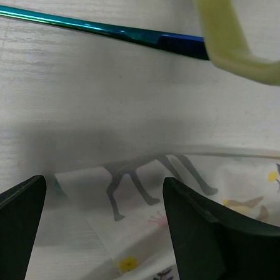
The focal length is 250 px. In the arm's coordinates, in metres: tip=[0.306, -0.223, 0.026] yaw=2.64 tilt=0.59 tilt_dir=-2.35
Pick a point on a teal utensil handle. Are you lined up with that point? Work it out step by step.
Teal utensil handle: pixel (72, 24)
Going straight down, the gripper lands at: (103, 178)
Error right in the picture ≈ -0.014 m
Error up in the picture ≈ 0.087 m
Picture right, in the arm's axes = (cos(yaw), sin(yaw)) = (cos(2.64), sin(2.64)) = (-0.877, 0.481)
Picture up, in the arm's axes = (-sin(yaw), cos(yaw)) = (-0.481, -0.877)
Move = error right × picture right + error up × picture up = -0.014 × (-0.877, 0.481) + 0.087 × (-0.481, -0.877) = (-0.030, -0.083) m
Target = tip + move = (0.306, -0.223) + (-0.030, -0.083) = (0.276, -0.306) m
Length of the move = √((-0.030)² + (-0.083)²) = 0.088 m
Lined up (within 0.02 m)? 0.088 ≥ 0.02, so no
